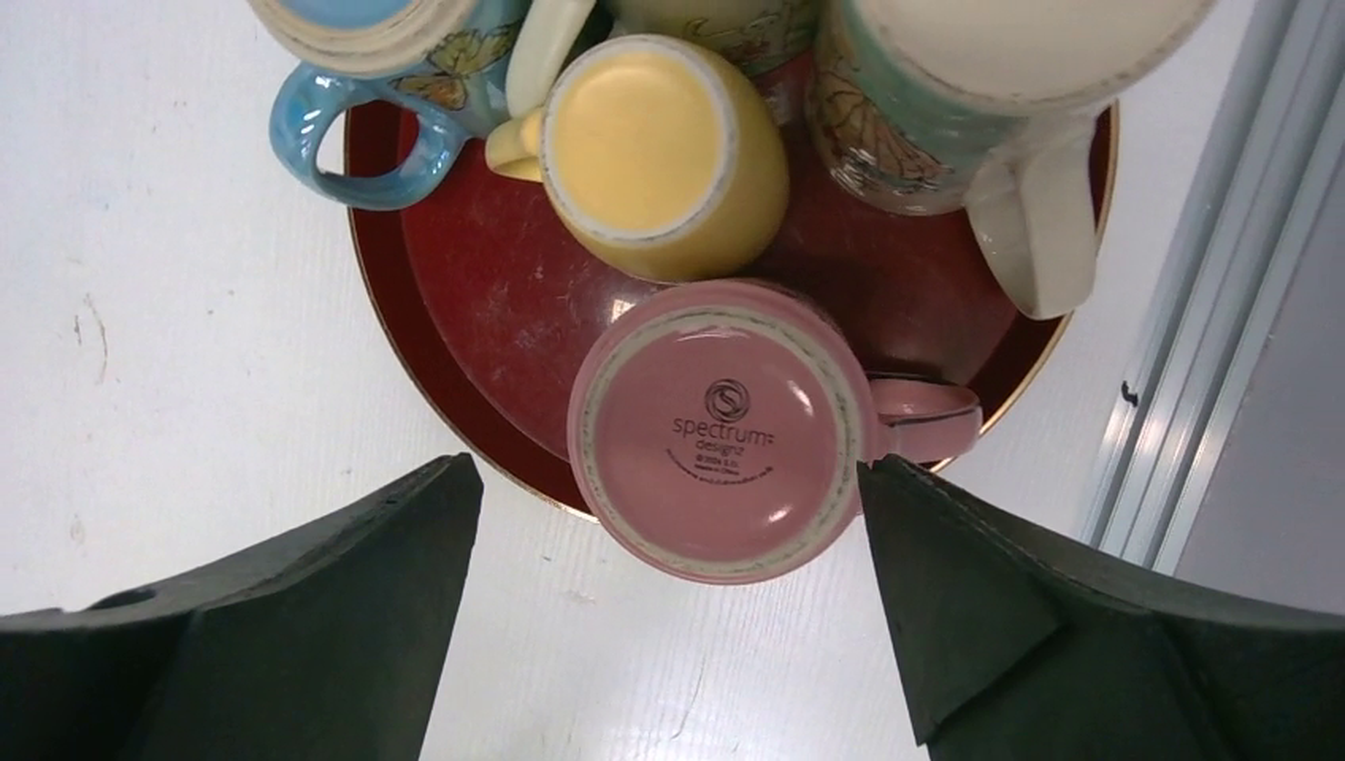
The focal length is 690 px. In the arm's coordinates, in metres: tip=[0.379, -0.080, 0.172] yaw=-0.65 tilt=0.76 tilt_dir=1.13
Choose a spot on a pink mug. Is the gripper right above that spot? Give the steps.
Pink mug: pixel (730, 411)
Going straight down, the gripper lands at: (697, 431)
Gap right in the picture: about 0.009 m
Gap up in the picture: about 0.006 m
Picture right, in the arm's axes = (cos(yaw), sin(yaw)) = (cos(-0.65), sin(-0.65)) = (0.796, -0.605)
Picture up, in the arm's axes = (-sin(yaw), cos(yaw)) = (0.605, 0.796)
Move = gap right * picture right + gap up * picture up = 0.009 * (0.796, -0.605) + 0.006 * (0.605, 0.796) = (0.011, -0.001) m
Goal = tip + move = (0.379, -0.080) + (0.011, -0.001) = (0.390, -0.081) m
Distance to move = sqrt(0.011^2 + (-0.001)^2) = 0.011 m
Lined up (within 0.02 m)? 0.011 < 0.02, so yes
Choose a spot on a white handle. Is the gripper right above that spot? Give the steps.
White handle: pixel (1030, 197)
Going straight down, the gripper lands at: (697, 431)
Gap right in the picture: about 0.088 m
Gap up in the picture: about 0.064 m
Picture right, in the arm's axes = (cos(yaw), sin(yaw)) = (cos(-0.65), sin(-0.65)) = (0.796, -0.605)
Picture up, in the arm's axes = (-sin(yaw), cos(yaw)) = (0.605, 0.796)
Move = gap right * picture right + gap up * picture up = 0.088 * (0.796, -0.605) + 0.064 * (0.605, 0.796) = (0.109, -0.002) m
Goal = tip + move = (0.379, -0.080) + (0.109, -0.002) = (0.488, -0.082) m
Distance to move = sqrt(0.109^2 + (-0.002)^2) = 0.109 m
Lined up (within 0.02 m)? 0.109 >= 0.02, so no
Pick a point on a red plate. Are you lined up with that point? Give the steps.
Red plate: pixel (497, 300)
Going straight down, the gripper lands at: (697, 431)
Gap right in the picture: about -0.111 m
Gap up in the picture: about 0.034 m
Picture right, in the arm's axes = (cos(yaw), sin(yaw)) = (cos(-0.65), sin(-0.65)) = (0.796, -0.605)
Picture up, in the arm's axes = (-sin(yaw), cos(yaw)) = (0.605, 0.796)
Move = gap right * picture right + gap up * picture up = -0.111 * (0.796, -0.605) + 0.034 * (0.605, 0.796) = (-0.068, 0.094) m
Goal = tip + move = (0.379, -0.080) + (-0.068, 0.094) = (0.311, 0.014) m
Distance to move = sqrt((-0.068)^2 + 0.094^2) = 0.116 m
Lined up (within 0.02 m)? 0.116 >= 0.02, so no
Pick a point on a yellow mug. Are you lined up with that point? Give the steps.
Yellow mug: pixel (651, 149)
Going straight down, the gripper lands at: (697, 431)
Gap right in the picture: about -0.015 m
Gap up in the picture: about 0.077 m
Picture right, in the arm's axes = (cos(yaw), sin(yaw)) = (cos(-0.65), sin(-0.65)) = (0.796, -0.605)
Picture up, in the arm's axes = (-sin(yaw), cos(yaw)) = (0.605, 0.796)
Move = gap right * picture right + gap up * picture up = -0.015 * (0.796, -0.605) + 0.077 * (0.605, 0.796) = (0.035, 0.070) m
Goal = tip + move = (0.379, -0.080) + (0.035, 0.070) = (0.414, -0.010) m
Distance to move = sqrt(0.035^2 + 0.070^2) = 0.078 m
Lined up (within 0.02 m)? 0.078 >= 0.02, so no
